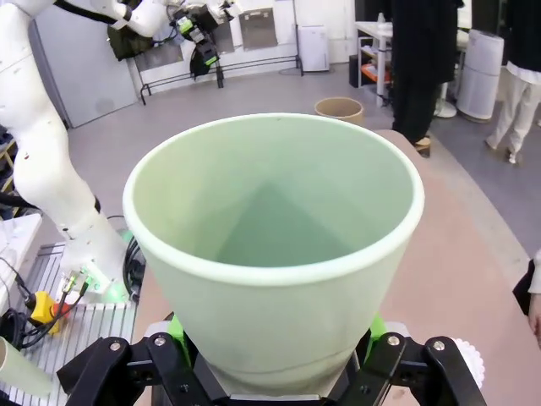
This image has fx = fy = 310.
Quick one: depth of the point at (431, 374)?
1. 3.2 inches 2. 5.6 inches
1. 3.2 inches
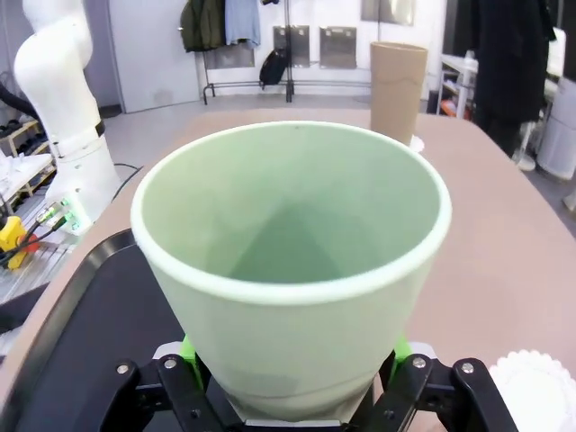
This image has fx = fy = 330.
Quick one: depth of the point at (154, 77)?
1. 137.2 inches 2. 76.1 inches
1. 137.2 inches
